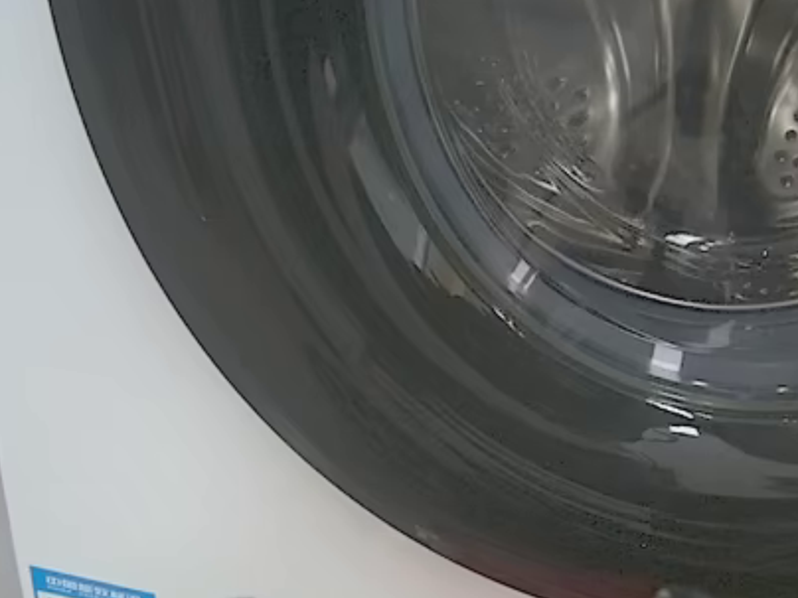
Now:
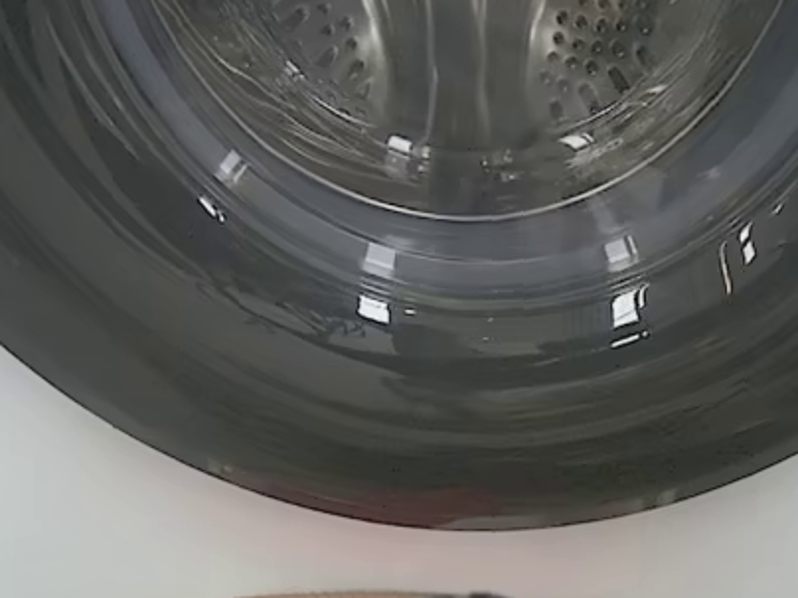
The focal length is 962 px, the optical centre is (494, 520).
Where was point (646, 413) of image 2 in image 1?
out of view
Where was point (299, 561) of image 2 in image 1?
out of view
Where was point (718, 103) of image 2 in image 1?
out of view
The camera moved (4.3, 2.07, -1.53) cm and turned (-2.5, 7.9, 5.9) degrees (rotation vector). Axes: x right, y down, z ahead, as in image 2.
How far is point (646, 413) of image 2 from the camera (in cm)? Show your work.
In image 1: out of view, so can't triangulate
Depth ≈ 44.8 cm
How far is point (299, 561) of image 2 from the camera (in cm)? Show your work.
In image 1: out of view, so can't triangulate
Depth ≈ 51.1 cm
